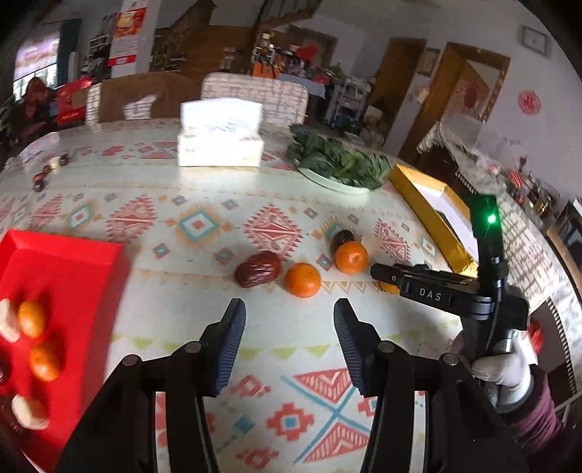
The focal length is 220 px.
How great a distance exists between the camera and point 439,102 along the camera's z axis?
6.035 ft

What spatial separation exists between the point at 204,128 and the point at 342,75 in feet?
13.96

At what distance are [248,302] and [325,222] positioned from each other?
165 millimetres

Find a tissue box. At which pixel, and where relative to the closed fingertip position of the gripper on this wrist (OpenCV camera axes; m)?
(222, 143), offset (-0.107, -0.194, 0.184)

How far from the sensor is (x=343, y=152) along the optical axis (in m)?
0.38

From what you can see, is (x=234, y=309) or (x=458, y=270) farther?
(x=458, y=270)

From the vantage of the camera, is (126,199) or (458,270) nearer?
(126,199)

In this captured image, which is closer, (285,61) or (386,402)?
(386,402)

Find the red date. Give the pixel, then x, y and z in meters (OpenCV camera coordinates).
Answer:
(257, 273), at (-0.029, 0.025, 0.196)

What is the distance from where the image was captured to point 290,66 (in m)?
2.17

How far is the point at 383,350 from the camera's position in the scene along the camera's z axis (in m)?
0.07

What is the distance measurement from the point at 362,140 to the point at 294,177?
3327 mm

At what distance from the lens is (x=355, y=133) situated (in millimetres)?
3285

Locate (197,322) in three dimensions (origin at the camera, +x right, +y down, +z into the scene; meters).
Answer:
(-0.079, 0.066, 0.172)

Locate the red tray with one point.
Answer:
(62,291)

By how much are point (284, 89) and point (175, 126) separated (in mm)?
478

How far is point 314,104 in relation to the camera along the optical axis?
9.589 feet

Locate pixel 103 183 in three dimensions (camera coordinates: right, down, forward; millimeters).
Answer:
(-298, -98, 253)

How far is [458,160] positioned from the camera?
1.18m

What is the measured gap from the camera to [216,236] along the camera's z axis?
0.800ft
